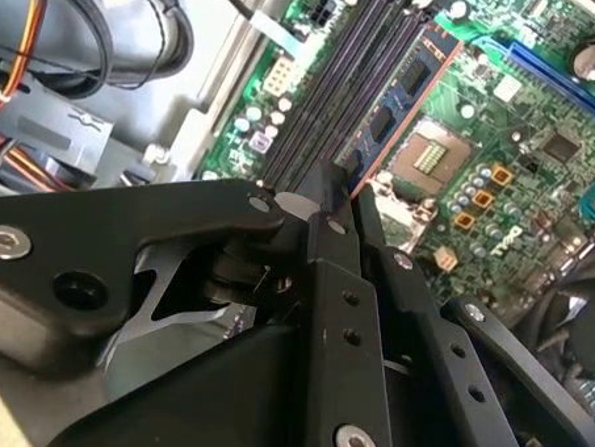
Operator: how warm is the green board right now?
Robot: Can't tell its temperature from a photo.
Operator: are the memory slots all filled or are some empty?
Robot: Some are empty
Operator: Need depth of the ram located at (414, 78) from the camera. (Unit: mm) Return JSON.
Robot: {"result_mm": 143}
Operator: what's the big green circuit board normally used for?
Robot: It's a motherboard, used to connect a computer's parts so they can work together.
